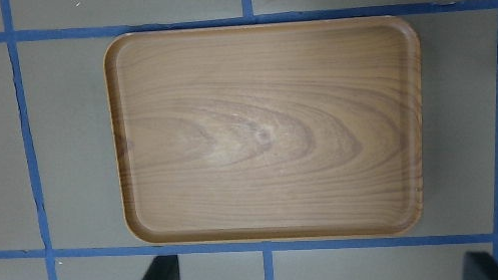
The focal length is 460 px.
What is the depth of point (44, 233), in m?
0.507
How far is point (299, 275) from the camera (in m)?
0.502
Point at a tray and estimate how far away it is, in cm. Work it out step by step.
Pixel: (261, 131)
Endpoints: (115, 144), (420, 123)
Size in the image = √((420 − 115)² + (144 − 123)²) = 306 px
Actual size ≈ 30.9 cm
Depth = focal length × actual size / size in the image = 460 × 30.9 / 306 = 46.5 cm
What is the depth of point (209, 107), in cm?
46.8
